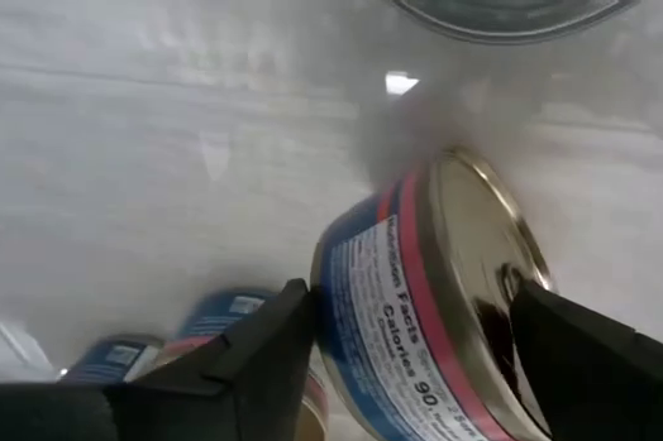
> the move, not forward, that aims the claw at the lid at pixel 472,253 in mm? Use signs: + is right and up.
[14, 16]
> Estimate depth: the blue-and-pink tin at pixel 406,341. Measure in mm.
88
